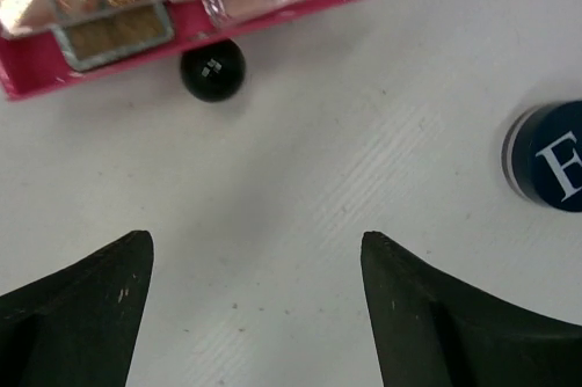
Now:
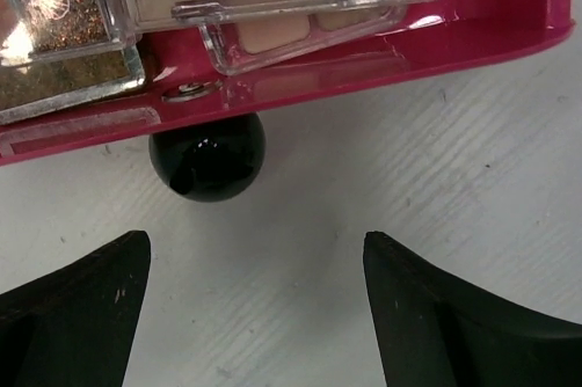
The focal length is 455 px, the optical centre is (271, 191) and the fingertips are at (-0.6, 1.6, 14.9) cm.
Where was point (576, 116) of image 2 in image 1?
[432, 55]
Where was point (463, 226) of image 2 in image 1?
[374, 133]
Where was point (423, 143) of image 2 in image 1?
[340, 80]
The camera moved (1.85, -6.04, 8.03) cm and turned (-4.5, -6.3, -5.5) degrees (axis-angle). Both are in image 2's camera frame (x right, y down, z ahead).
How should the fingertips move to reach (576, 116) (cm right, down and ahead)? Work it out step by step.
Same point in image 1: (432, 55)
Lens distortion: small
Corrected for the turn = (432, 55) rotated by (4.5, 6.3, 5.5) degrees = (511, 27)
Shift in y = 27 - 116 = -89 px
Pixels from centre = 27 - 191 = -164 px
Depth = (focal length * move down - pixels from centre * move ahead) / shift = (455 * (-6.04) - (-164) * 8.03) / (-89) = (-2748.2 - (-1316.92)) / (-89) = -1431.28 / (-89) = 16.1 cm
Right of the camera ~ 11.0 cm
Down from the camera ~ -2.7 cm
From the fingertips = (right, down, depth) - fingertips = (11.0, -2.7, 16.1) - (-0.6, 1.6, 14.9) = (11.6, -4.3, 1.2) cm
Would closing now pinch that exact spot? no
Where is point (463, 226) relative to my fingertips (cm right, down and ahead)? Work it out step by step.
Same point in image 1: (374, 133)
Lens distortion: small
Corrected for the turn = (374, 133) rotated by (4.5, 6.3, 5.5) degrees = (437, 107)
Shift in y = 107 - 226 = -119 px
Pixels from centre = 107 - 191 = -84 px
Depth = (focal length * move down - pixels from centre * move ahead) / shift = (455 * (-6.04) - (-84) * 8.03) / (-119) = (-2748.2 - (-674.52)) / (-119) = -2073.68 / (-119) = 17.4 cm
Right of the camera = (x - centre x) * depth / focal length = (463 - 271) * 17.4 / 455 = 7.3 cm
Down from the camera = (y - centre y) * depth / focal length = (226 - 191) * 17.4 / 455 = 1.3 cm
From the fingertips = (right, down, depth) - fingertips = (7.3, 1.3, 17.4) - (-0.6, 1.6, 14.9) = (7.9, -0.3, 2.5) cm
Would closing now pinch that exact spot? no
